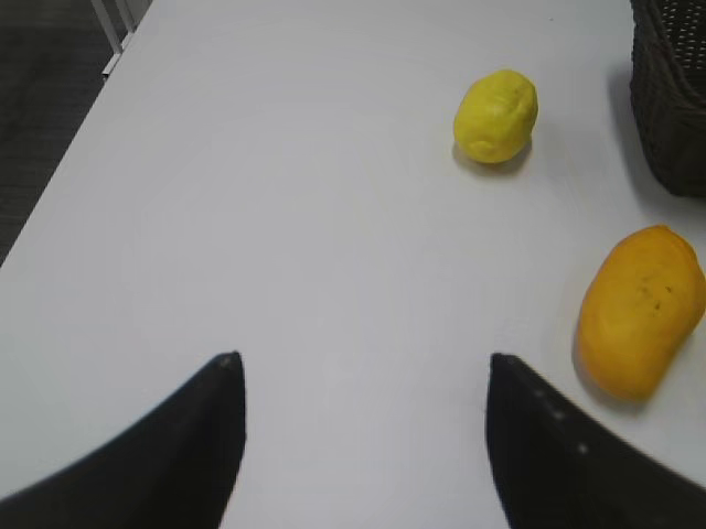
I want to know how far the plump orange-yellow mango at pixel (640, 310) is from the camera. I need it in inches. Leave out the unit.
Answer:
13.1
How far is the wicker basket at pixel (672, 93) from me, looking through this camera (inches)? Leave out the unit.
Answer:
15.1
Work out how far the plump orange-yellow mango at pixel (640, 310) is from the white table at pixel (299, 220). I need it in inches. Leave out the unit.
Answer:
10.2
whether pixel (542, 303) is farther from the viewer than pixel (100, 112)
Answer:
No
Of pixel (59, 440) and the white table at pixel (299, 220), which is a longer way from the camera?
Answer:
white table at pixel (299, 220)
